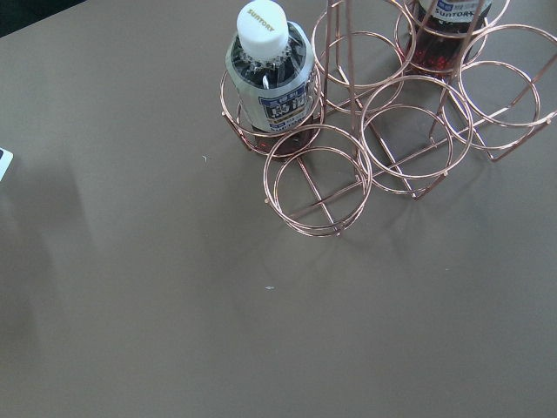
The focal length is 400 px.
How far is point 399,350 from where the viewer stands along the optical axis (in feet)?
1.315

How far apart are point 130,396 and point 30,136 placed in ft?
1.090

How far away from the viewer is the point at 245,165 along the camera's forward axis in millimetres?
453

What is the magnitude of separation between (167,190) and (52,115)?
7.17 inches

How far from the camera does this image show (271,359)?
1.365 feet

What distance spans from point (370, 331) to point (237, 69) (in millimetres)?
282

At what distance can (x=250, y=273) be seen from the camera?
43.3cm

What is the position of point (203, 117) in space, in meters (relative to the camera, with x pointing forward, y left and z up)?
(0.469, 0.088, 0.109)

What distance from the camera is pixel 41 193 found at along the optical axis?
1.581 ft

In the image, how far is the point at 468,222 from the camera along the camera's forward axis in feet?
1.349

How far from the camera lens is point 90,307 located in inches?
17.76

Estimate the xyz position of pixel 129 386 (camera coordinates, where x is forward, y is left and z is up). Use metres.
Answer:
(0.431, 0.160, -0.187)

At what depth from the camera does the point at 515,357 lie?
386 mm

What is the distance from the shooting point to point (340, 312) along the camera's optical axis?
0.414 metres

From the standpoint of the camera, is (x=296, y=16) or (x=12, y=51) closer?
(x=296, y=16)

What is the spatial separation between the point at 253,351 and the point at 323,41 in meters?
0.351

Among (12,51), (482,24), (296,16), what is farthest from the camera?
(12,51)

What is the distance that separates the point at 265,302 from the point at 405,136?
9.12 inches

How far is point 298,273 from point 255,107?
195 mm

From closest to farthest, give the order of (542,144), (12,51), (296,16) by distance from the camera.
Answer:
1. (542,144)
2. (296,16)
3. (12,51)

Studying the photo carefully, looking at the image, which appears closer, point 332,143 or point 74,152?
point 332,143

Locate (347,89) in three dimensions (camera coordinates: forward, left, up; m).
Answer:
(0.453, -0.077, 0.137)
